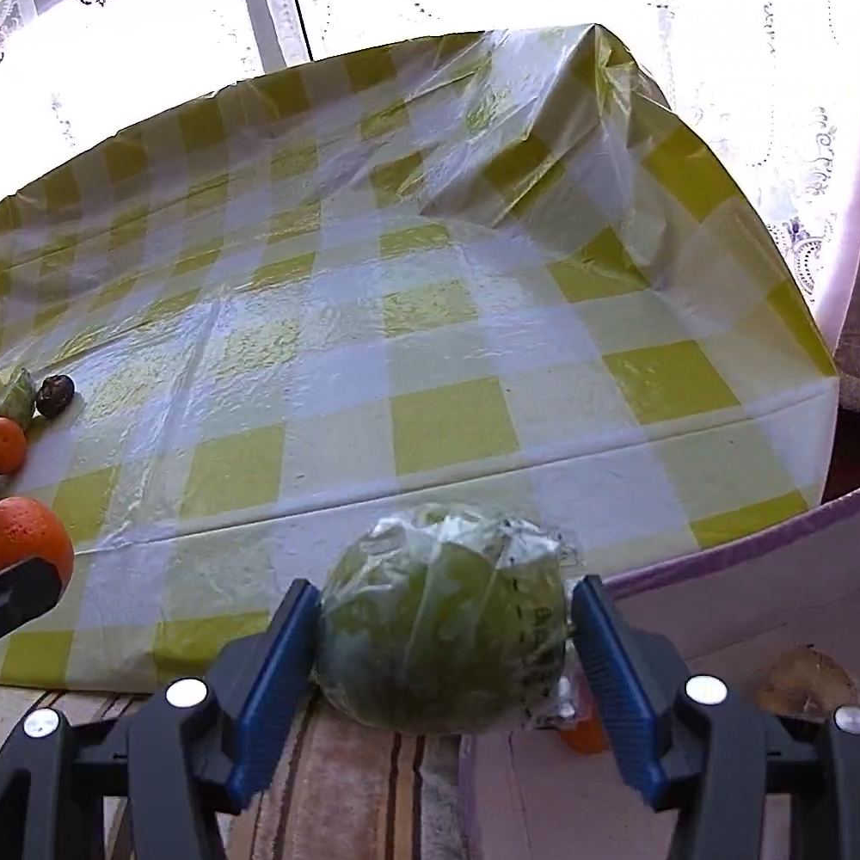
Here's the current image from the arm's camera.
[request] Jaw opening for the wrapped green fruit at (443, 632) (centimetres)? Answer in JSON.
[reply] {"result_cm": 5.1}
[request] Checking: how far is the wrapped green fruit at (443, 632) from my camera right now (centimetres)? Answer in JSON.
[reply] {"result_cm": 9.2}
